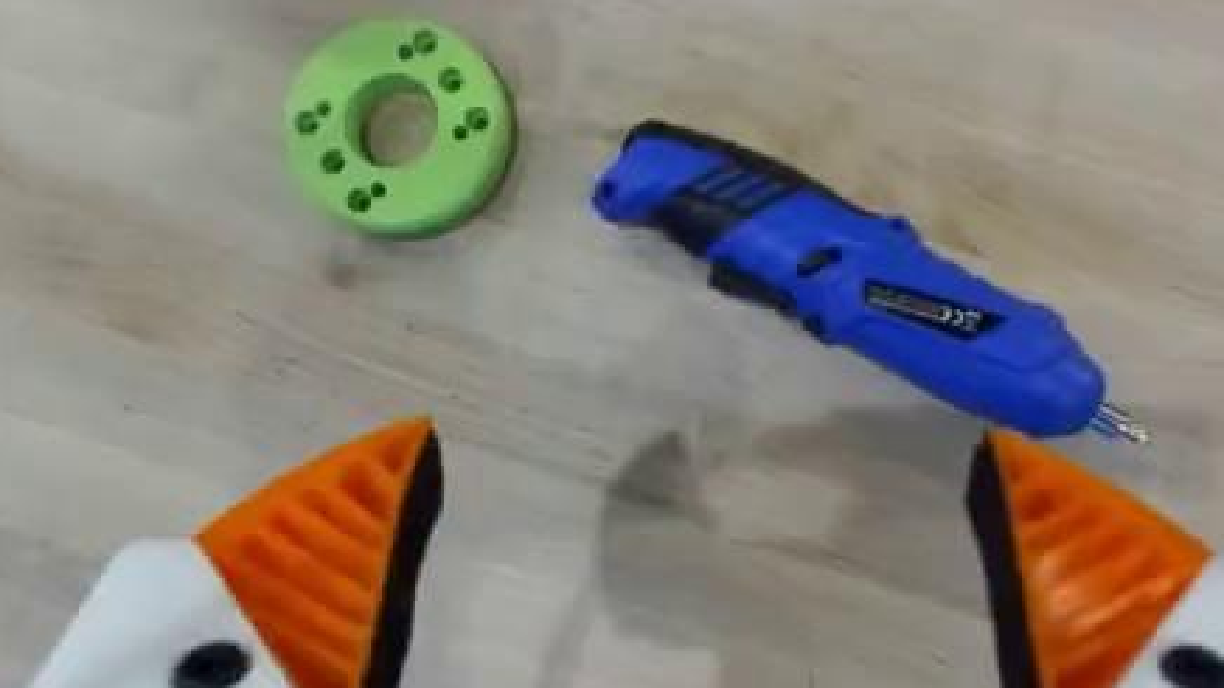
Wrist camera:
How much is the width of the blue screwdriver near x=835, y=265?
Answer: 51mm
